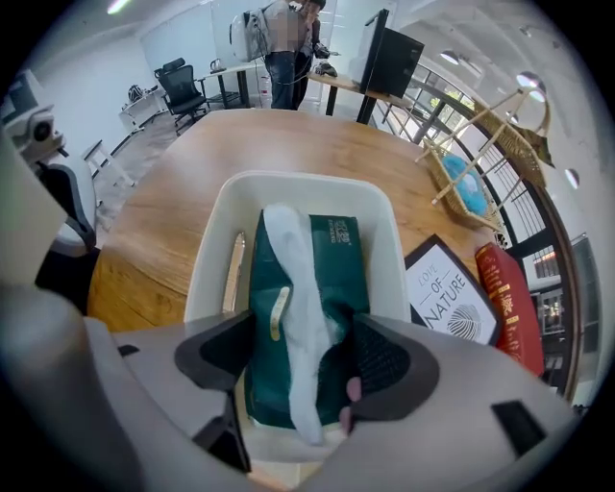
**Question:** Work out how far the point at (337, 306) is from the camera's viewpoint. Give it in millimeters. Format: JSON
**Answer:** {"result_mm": 80}

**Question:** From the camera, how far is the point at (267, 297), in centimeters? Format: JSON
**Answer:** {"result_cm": 8.1}

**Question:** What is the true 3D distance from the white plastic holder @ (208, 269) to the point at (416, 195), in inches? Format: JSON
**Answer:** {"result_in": 13.9}

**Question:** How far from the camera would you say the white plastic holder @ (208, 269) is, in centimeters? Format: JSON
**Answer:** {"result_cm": 7.6}

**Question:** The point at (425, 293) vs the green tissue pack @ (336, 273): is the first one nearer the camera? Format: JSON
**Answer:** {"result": false}

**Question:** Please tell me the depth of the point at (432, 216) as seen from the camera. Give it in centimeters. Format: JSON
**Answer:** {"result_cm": 23.4}

